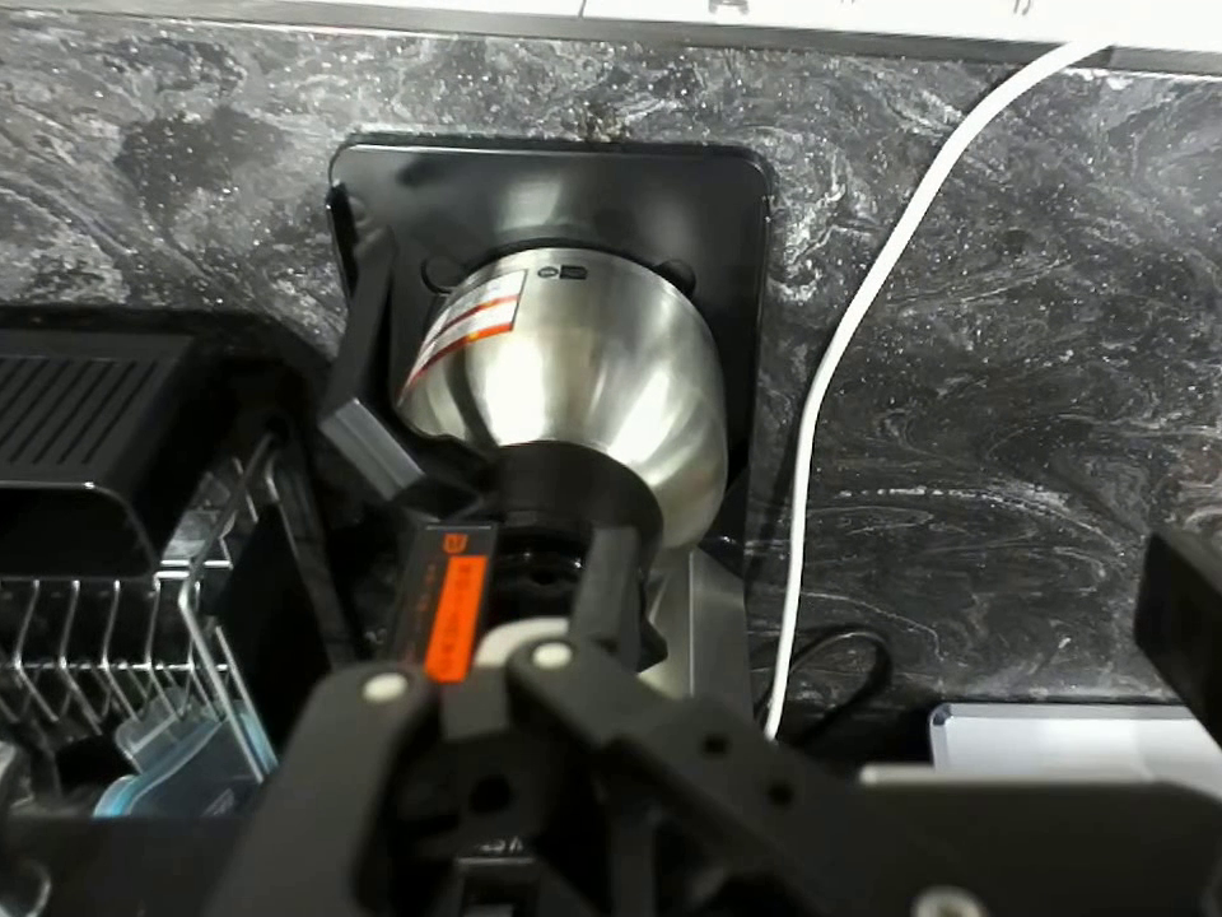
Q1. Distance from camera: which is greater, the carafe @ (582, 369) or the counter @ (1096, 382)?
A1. The counter.

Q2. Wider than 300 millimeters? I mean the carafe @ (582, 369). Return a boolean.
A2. False

